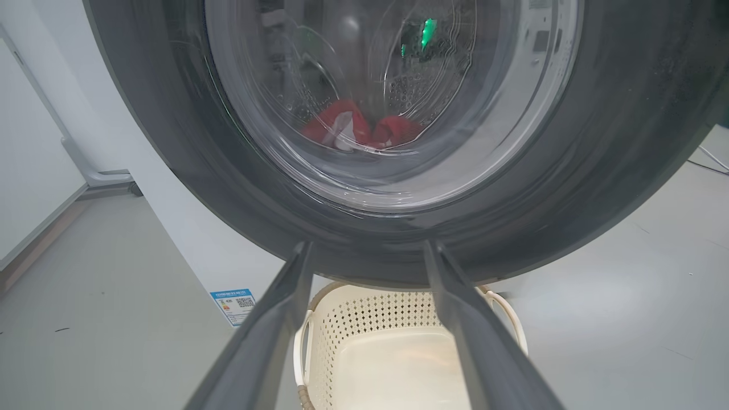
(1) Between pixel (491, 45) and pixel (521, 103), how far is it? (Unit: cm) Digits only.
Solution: 7.3
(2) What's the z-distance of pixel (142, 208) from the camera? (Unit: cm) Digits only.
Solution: 84.0
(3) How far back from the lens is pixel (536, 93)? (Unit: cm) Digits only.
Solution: 29.0
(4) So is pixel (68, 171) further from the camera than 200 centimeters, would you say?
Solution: no
